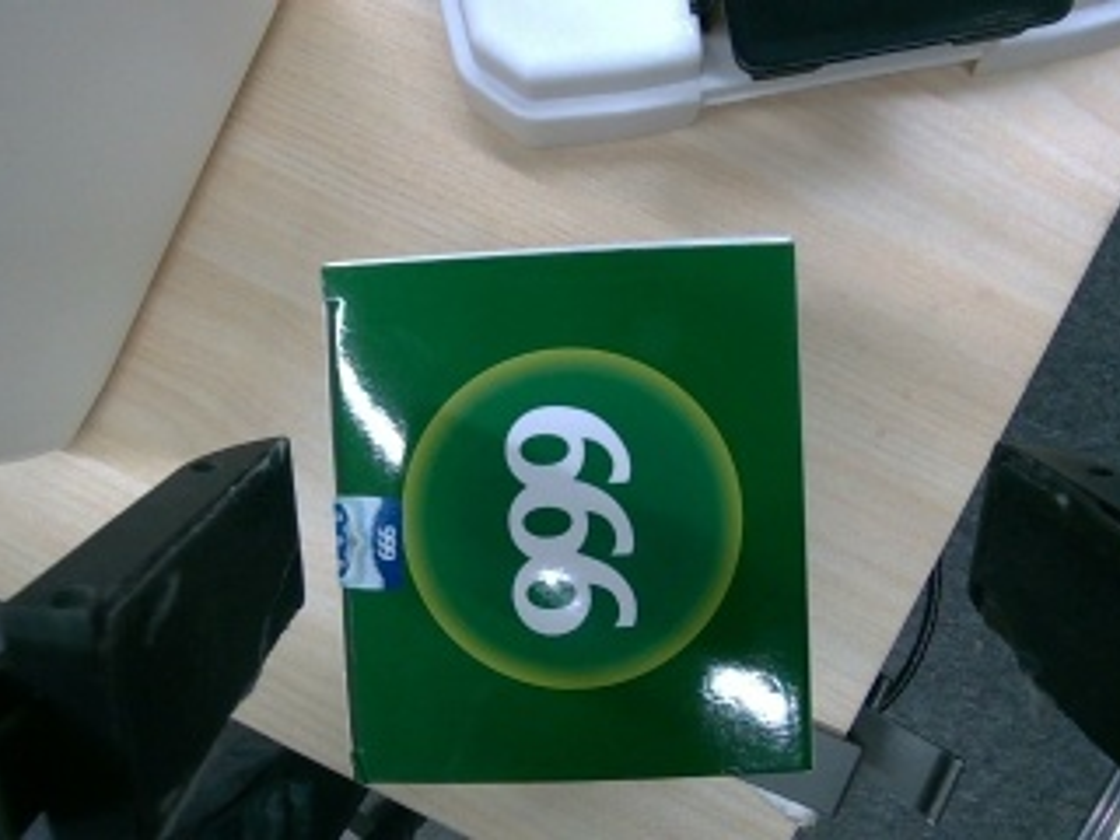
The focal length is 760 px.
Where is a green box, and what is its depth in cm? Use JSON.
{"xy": [565, 383], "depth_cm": 11.9}
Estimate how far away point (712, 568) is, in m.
0.119
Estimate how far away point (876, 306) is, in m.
0.192
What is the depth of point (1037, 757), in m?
0.794
